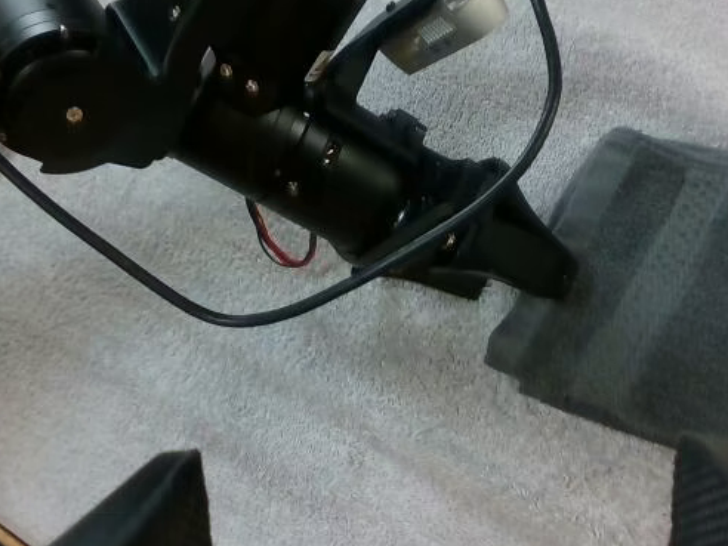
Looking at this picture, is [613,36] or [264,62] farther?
[613,36]

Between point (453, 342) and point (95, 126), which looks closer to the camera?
point (95, 126)

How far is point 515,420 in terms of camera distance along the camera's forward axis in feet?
1.531

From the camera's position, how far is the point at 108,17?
33.6 cm

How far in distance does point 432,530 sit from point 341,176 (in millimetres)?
193

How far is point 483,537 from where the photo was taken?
443 millimetres

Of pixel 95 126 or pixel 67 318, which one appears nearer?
pixel 95 126

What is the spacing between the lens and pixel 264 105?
357 mm

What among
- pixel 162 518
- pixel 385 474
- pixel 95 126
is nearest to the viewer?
pixel 162 518

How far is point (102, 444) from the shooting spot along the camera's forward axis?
54.2 cm

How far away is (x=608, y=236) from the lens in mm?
486

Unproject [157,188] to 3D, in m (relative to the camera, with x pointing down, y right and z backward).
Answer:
(-0.056, -0.137, -0.606)

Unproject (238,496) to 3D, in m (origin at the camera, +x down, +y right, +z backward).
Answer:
(0.123, -0.069, -0.495)

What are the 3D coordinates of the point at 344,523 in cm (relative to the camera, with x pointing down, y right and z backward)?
(13.1, -1.0, -46.8)

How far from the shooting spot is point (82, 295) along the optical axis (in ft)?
1.949

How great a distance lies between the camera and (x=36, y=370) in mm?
583

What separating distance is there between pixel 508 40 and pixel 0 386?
387mm

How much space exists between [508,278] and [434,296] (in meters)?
0.083

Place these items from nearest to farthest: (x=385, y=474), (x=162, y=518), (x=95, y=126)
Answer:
(x=162, y=518) → (x=95, y=126) → (x=385, y=474)

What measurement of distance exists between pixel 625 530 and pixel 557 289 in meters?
0.122

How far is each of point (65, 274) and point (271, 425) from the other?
19.7 cm

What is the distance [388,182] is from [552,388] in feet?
0.510

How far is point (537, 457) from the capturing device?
0.454m
